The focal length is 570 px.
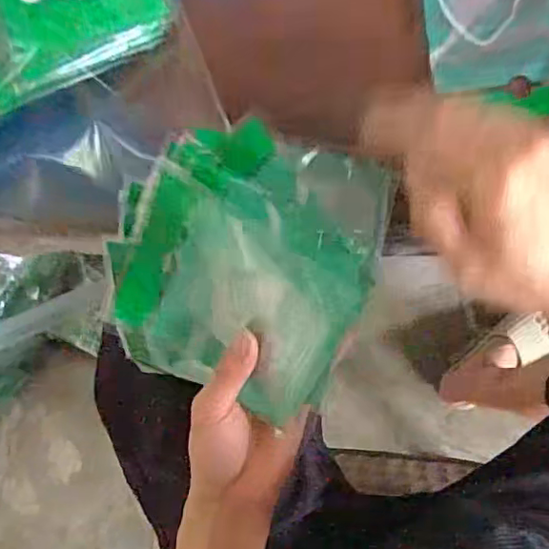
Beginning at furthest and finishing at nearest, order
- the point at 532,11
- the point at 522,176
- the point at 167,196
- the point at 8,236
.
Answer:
1. the point at 8,236
2. the point at 532,11
3. the point at 167,196
4. the point at 522,176

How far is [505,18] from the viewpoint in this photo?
0.398 meters

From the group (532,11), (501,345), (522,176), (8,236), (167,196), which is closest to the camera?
(522,176)

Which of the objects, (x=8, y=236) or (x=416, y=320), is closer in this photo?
(x=8, y=236)

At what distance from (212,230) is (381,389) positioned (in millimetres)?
798

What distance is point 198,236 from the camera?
0.354 m

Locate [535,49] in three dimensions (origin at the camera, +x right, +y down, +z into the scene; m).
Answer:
(0.165, -0.137, 0.388)

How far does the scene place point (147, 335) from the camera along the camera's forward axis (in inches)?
15.12

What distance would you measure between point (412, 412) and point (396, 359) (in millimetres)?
104

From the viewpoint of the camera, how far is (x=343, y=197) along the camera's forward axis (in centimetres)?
37.9

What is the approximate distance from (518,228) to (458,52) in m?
0.163

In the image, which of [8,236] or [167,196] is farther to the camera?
[8,236]

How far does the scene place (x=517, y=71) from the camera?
384 millimetres

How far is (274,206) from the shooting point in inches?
14.13

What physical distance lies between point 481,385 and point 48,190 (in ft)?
2.640

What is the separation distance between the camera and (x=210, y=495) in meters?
0.349

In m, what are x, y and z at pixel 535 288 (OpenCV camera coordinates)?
(0.134, 0.009, 0.289)

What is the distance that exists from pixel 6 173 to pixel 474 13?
330 millimetres

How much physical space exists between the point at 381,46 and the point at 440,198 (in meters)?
0.155

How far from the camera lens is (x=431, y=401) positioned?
1023 mm

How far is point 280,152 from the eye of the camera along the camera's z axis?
1.260 ft

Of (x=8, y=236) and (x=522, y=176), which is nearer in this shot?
(x=522, y=176)

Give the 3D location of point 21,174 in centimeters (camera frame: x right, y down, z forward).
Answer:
(-17.5, -6.4, 42.2)
